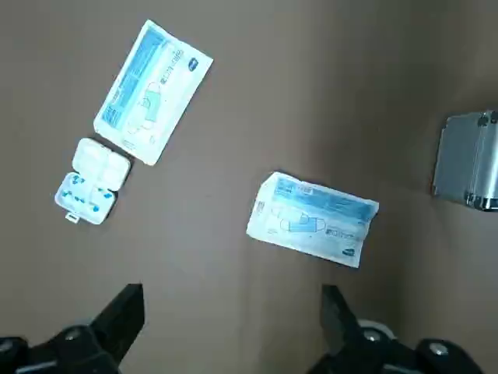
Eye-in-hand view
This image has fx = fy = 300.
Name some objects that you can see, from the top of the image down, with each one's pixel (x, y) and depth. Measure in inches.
- white blue mask packet: [161, 73]; 23.2 in
- silver metal box: [466, 171]; 19.8 in
- white plastic pill box: [87, 193]; 24.7 in
- white blue mask packet: [323, 222]; 24.1 in

